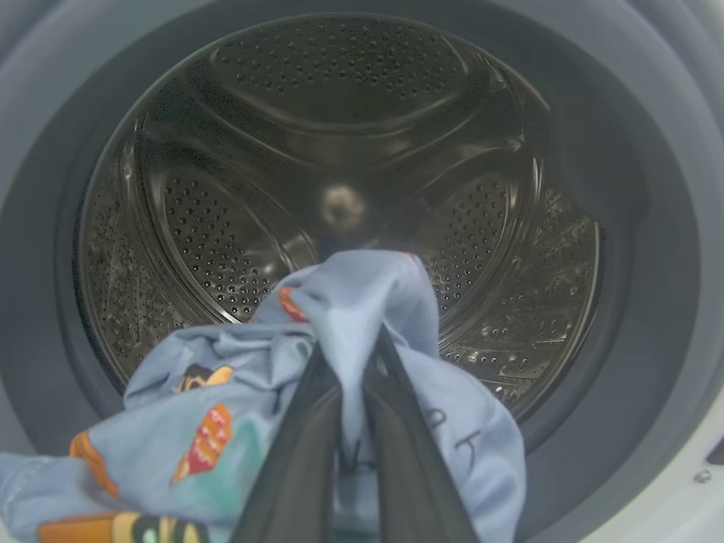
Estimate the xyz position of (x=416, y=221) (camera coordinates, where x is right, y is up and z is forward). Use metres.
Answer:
(0.068, 0.061, 0.447)

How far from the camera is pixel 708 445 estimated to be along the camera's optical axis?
0.150 metres

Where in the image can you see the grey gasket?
(636, 225)

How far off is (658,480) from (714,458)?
0.025 m

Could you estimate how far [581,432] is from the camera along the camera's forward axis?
0.671ft

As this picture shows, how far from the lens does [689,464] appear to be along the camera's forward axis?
0.155 metres

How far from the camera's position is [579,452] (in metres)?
0.200

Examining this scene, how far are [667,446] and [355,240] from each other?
1.132 feet

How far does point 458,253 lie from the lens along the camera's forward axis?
17.94 inches

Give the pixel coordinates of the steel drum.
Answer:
(334, 149)

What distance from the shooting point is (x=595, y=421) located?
0.198 metres

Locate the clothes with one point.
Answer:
(206, 406)

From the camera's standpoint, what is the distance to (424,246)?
458 mm

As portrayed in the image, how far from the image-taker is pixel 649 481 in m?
0.161

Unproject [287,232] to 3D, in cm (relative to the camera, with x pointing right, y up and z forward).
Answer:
(-8.7, 4.6, 43.9)
